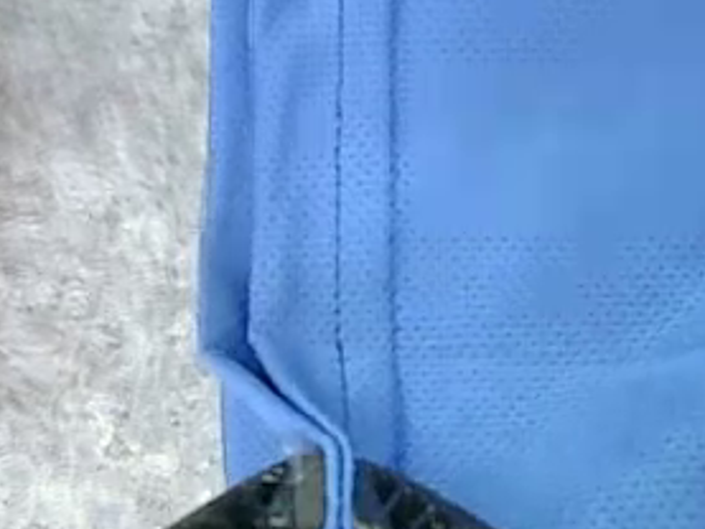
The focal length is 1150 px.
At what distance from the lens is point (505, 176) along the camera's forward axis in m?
0.158

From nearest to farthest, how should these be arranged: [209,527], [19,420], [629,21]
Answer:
[209,527]
[629,21]
[19,420]

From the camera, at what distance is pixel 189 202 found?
0.171 m

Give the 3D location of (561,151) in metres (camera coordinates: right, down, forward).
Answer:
(0.028, -0.015, 0.157)

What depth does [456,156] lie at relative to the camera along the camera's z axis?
15.7 cm

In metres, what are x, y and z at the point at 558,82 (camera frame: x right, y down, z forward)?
(0.027, -0.024, 0.154)

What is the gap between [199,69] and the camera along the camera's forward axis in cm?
16.2

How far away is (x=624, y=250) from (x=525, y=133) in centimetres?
2.2

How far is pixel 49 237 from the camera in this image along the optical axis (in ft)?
0.573

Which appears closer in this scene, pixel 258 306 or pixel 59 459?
pixel 258 306

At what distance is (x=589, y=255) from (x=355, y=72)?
41mm

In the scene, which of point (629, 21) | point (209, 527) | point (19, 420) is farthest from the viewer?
point (19, 420)

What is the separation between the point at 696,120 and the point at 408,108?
1.52 inches

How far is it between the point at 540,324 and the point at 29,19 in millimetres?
83

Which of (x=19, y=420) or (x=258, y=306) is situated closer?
(x=258, y=306)

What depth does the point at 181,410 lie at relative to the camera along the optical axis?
0.186 m

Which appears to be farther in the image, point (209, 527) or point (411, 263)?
point (411, 263)

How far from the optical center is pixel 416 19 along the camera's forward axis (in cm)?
15.2

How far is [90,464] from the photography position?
0.190m

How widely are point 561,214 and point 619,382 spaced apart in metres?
0.027

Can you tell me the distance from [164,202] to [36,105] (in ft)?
0.073

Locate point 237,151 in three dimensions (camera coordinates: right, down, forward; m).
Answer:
(-0.016, -0.015, 0.159)

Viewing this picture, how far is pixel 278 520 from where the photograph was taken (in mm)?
120
